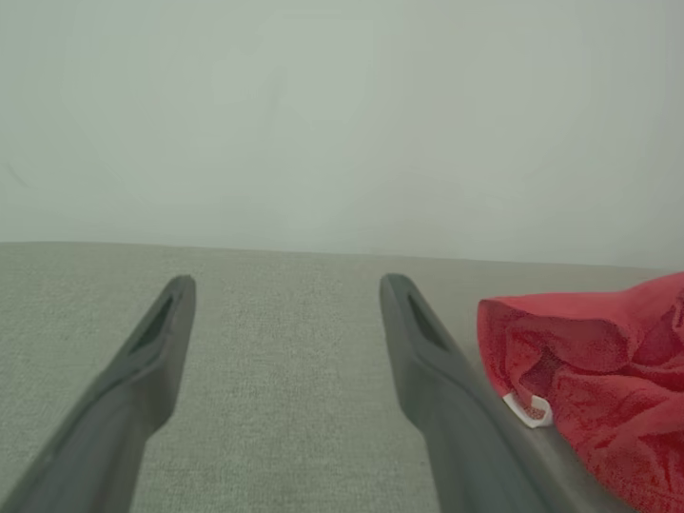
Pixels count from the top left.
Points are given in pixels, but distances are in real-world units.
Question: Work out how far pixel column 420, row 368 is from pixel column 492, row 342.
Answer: Roughly 8.9 inches.

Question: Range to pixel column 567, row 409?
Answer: Roughly 10.3 inches.

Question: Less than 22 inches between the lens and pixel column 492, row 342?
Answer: Yes.

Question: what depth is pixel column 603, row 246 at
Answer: Roughly 27.5 inches.

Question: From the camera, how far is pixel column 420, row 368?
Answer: Roughly 3.3 inches.

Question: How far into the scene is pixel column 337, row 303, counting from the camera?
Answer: Roughly 14.5 inches.

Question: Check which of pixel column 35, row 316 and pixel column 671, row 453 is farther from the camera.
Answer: Pixel column 35, row 316.

